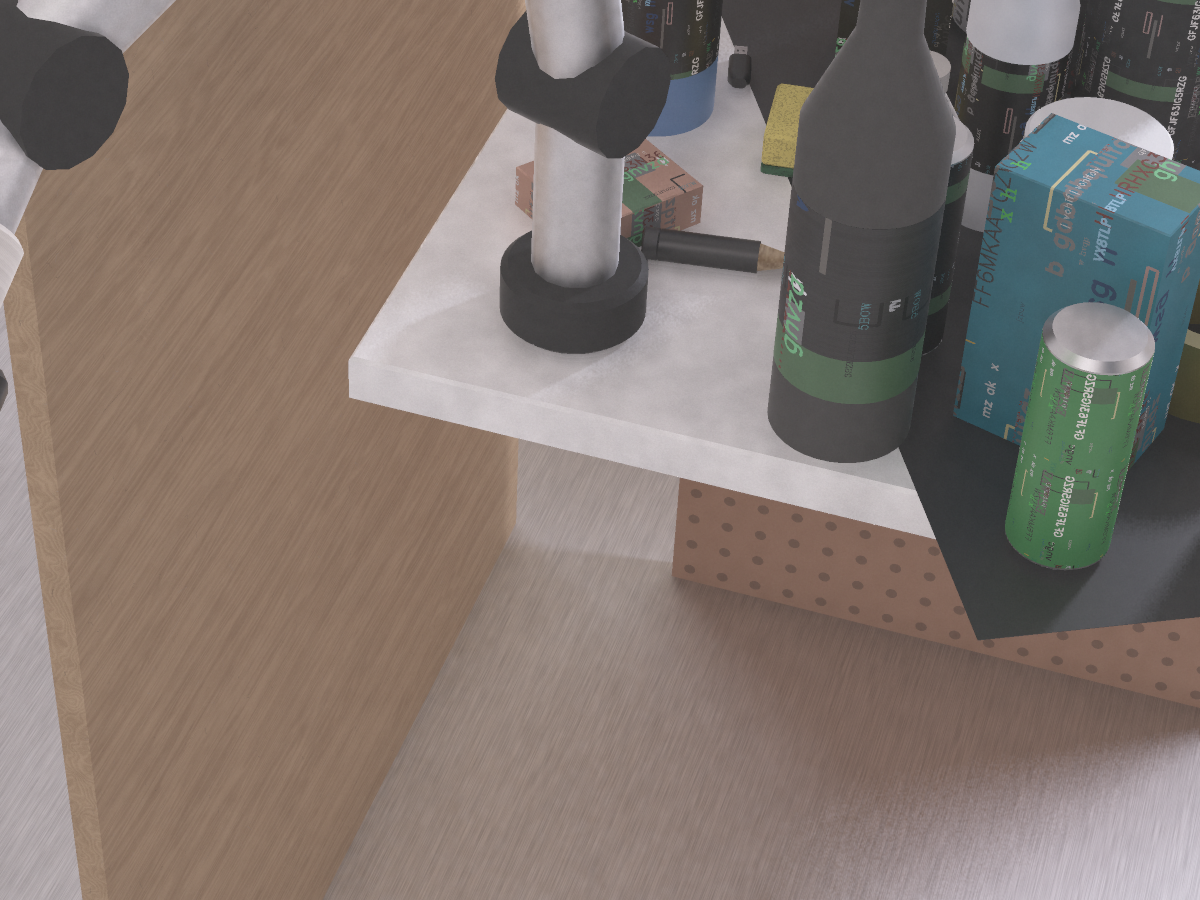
(1) Range to the plug at (739,68) in cm?
Solution: 164
(2) farther from camera: the can at (1078,434) than the point at (952,35)? Return a boolean.
Solution: false
(3) distance from camera to the marker at (709,250) in cm?
Solution: 149
(4) What's the depth to the box at (1076,250) in cm?
Solution: 130
(5) The point at (201,0) is how far from the camera in cm?
Solution: 159
